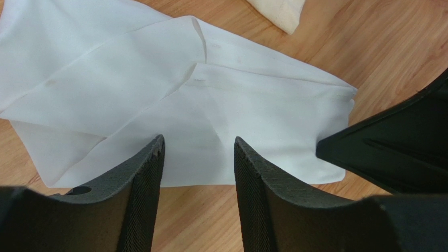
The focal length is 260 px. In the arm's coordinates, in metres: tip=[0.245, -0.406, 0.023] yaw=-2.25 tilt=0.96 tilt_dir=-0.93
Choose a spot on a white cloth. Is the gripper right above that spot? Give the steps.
White cloth: at (104, 74)
Where the gripper would land: (193, 141)
Gap right in the picture ≈ -0.052 m
Gap up in the picture ≈ 0.038 m
Picture right, in the arm's axes = (cos(yaw), sin(yaw)) = (cos(-2.25), sin(-2.25)) = (-0.628, -0.778)
Picture up, in the arm's axes = (-sin(yaw), cos(yaw)) = (0.778, -0.628)
Move = gap right × picture right + gap up × picture up = -0.052 × (-0.628, -0.778) + 0.038 × (0.778, -0.628) = (0.062, 0.017) m
Goal = tip + move = (0.245, -0.406) + (0.062, 0.017) = (0.307, -0.389) m
Distance to move = √(0.062² + 0.017²) = 0.064 m
Lined up (within 0.02 m)? 0.064 ≥ 0.02, so no
